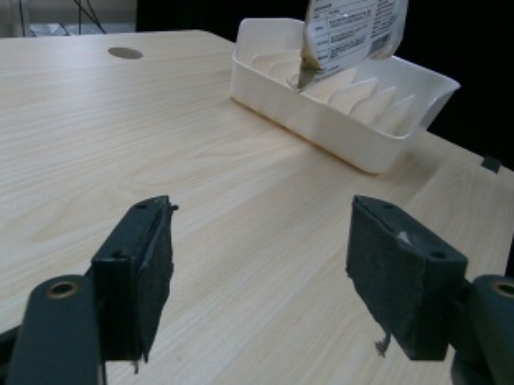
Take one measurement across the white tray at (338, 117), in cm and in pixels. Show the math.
Real size ≈ 22.9 cm
Opposite edges: (233, 57), (422, 130)
Apparent size = √((422 − 233)² + (130 − 57)²) = 203 px
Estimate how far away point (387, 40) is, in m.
0.350
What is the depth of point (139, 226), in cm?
8.2
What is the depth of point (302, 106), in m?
0.383
